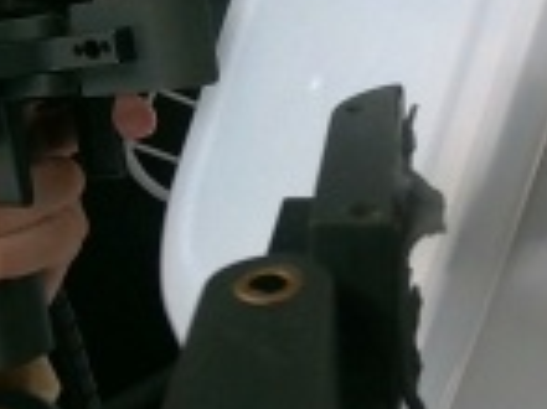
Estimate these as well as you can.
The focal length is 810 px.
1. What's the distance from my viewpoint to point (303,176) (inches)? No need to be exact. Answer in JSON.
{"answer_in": 6}
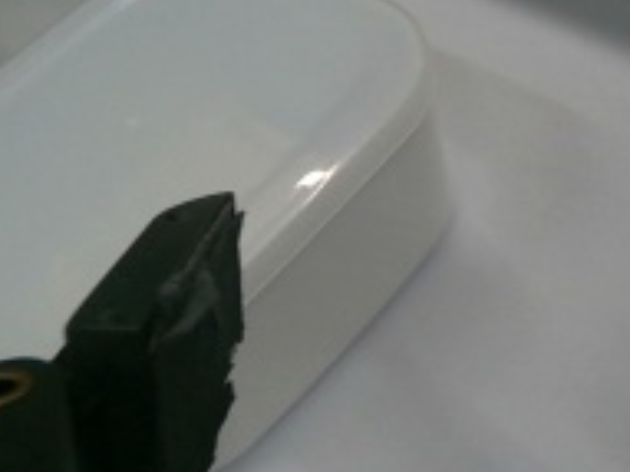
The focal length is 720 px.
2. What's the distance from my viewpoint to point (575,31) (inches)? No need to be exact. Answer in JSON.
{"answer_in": 9}
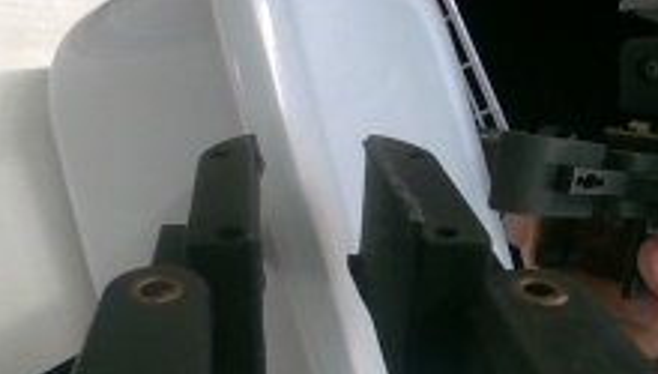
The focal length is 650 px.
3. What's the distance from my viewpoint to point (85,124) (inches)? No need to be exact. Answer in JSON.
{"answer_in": 5}
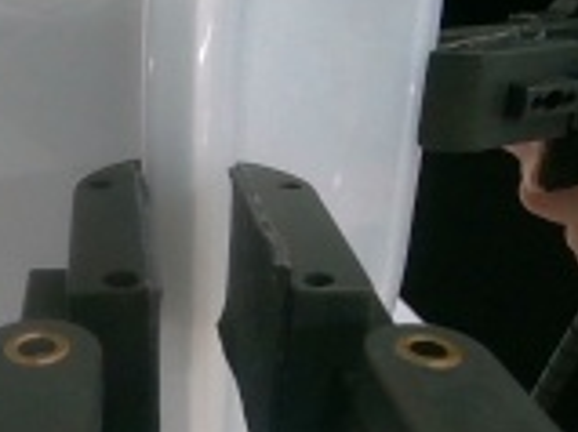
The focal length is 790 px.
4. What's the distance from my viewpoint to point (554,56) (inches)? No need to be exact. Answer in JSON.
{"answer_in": 8}
